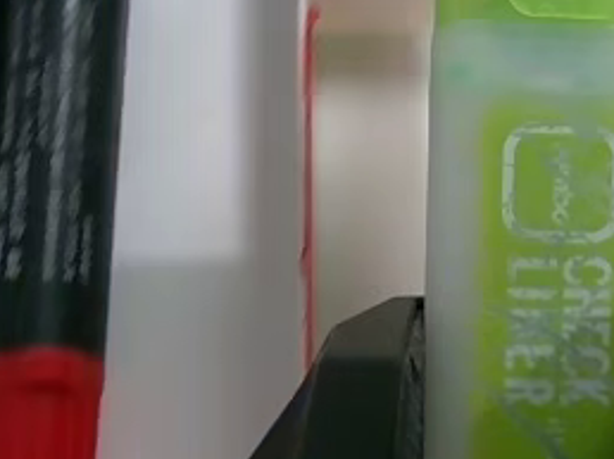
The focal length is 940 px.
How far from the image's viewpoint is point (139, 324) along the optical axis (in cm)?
17.3

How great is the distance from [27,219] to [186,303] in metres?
0.031

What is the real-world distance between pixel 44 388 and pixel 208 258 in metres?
0.037

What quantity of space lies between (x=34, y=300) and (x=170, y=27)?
0.062 metres

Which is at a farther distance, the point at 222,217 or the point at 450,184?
the point at 222,217

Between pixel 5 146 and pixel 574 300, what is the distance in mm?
106

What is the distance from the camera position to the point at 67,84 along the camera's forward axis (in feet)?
0.535

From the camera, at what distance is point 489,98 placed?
86 millimetres

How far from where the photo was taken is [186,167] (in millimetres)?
179

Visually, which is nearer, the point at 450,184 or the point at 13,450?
the point at 450,184

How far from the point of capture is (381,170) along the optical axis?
175mm

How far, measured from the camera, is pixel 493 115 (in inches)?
3.37

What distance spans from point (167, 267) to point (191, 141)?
2.4 cm

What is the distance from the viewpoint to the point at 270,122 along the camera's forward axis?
17.9cm

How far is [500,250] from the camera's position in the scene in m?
0.085

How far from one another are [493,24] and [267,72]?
0.325ft

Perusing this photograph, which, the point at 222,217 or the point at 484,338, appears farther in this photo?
the point at 222,217

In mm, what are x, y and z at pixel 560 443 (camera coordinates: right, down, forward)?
(23, 19, 82)

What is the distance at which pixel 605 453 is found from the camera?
81 mm

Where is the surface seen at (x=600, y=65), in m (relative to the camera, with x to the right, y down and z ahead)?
(0.027, -0.015, 0.084)

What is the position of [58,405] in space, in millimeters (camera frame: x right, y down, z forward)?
(-37, 27, 152)
